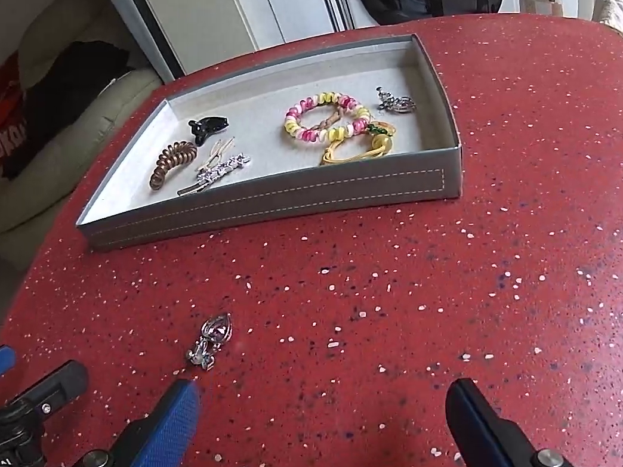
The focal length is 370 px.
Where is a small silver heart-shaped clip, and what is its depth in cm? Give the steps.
Location: (212, 338)
Endpoints: (194, 366), (227, 313)
Apparent span = sqrt((227 - 194)^2 + (366 - 313)^2) = 62 px
Real span: about 3.4 cm
Depth = focal length * real span / apparent span = 370 * 3.4 / 62 = 20.3 cm
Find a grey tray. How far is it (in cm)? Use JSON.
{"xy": [282, 206], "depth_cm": 22.0}
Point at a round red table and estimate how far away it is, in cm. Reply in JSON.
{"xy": [598, 268], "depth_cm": 15.1}
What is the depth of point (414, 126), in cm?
24.5
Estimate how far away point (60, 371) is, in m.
0.15
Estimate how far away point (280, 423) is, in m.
0.16
